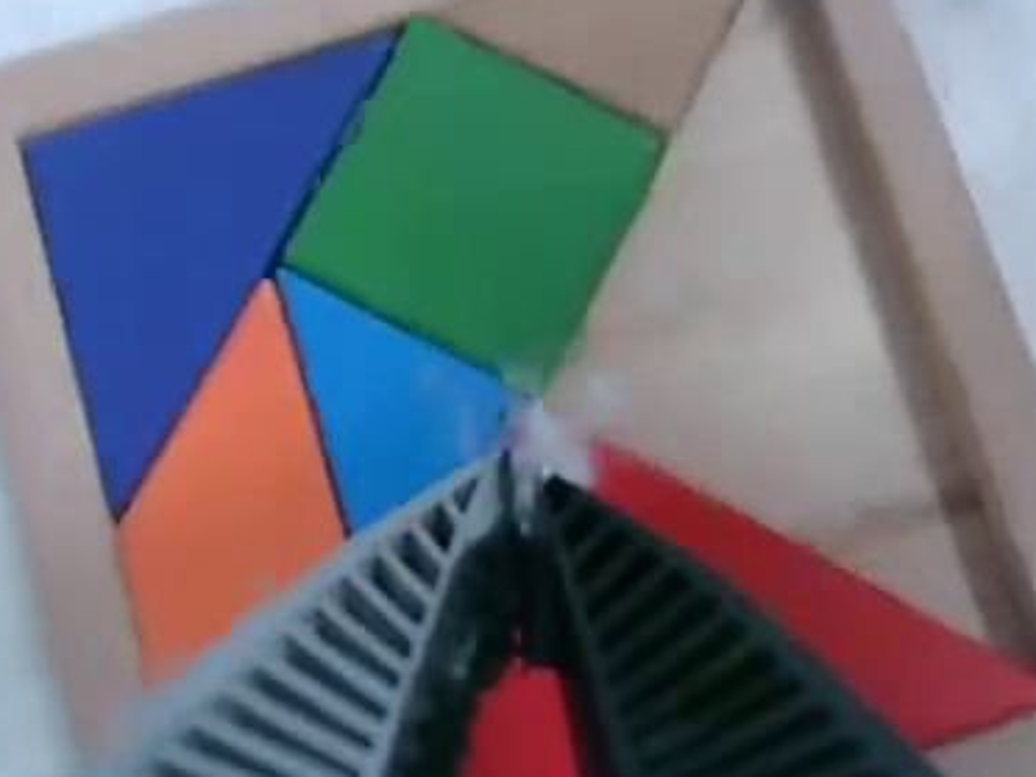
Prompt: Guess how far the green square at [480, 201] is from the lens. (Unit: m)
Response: Roughly 0.137 meters.

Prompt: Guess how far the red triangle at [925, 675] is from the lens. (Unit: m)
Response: Roughly 0.133 meters.

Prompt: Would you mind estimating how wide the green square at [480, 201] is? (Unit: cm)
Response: Roughly 3.1 centimeters.

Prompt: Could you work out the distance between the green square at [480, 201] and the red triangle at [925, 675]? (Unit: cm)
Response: Best guess: 6.9 centimeters.

